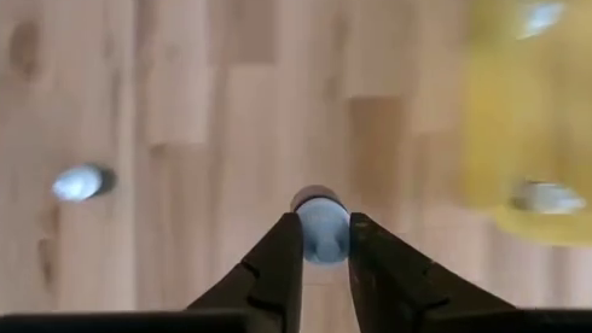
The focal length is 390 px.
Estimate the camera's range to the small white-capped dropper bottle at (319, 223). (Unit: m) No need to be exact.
Approximately 0.11 meters.
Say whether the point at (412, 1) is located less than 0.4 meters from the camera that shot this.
Yes.
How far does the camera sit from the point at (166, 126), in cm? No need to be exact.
The camera is 25 centimeters from the point at (166, 126).
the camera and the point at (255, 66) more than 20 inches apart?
No.
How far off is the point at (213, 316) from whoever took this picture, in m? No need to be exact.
It's roughly 0.03 meters from the lens.
